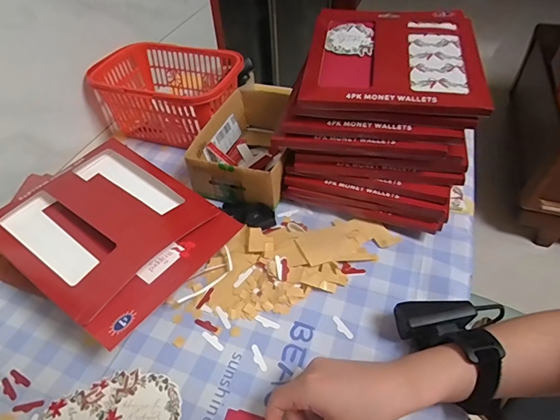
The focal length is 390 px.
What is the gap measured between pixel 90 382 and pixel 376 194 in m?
0.365

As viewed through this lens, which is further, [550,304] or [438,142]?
[550,304]

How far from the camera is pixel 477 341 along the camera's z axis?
32.6 cm

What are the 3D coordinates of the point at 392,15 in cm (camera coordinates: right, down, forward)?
(15.3, -26.5, 52.6)

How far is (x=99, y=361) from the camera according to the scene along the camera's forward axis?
1.275 ft

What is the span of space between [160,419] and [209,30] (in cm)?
97.9

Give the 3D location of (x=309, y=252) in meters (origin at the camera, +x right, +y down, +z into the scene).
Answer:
(0.034, 0.049, 0.453)

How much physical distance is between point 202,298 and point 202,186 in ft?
0.514

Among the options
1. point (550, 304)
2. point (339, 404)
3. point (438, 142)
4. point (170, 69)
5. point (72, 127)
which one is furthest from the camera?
point (550, 304)

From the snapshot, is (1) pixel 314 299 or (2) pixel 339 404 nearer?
(2) pixel 339 404

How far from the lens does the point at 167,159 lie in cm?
60.4

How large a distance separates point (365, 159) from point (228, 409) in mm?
299

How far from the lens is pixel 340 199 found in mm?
482

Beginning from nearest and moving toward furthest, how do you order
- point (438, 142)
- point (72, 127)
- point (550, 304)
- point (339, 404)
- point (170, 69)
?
point (339, 404)
point (438, 142)
point (72, 127)
point (170, 69)
point (550, 304)

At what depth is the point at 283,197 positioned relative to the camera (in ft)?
1.687

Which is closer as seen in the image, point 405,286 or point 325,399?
point 325,399

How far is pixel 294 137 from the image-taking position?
1.471 ft

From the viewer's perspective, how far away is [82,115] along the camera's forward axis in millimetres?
589

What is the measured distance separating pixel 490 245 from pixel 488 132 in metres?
0.422

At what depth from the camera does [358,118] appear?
1.377 ft

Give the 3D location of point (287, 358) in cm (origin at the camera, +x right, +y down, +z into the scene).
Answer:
(0.8, 14.7, 38.4)

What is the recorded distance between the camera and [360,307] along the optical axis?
0.415 meters

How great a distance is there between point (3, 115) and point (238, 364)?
424mm
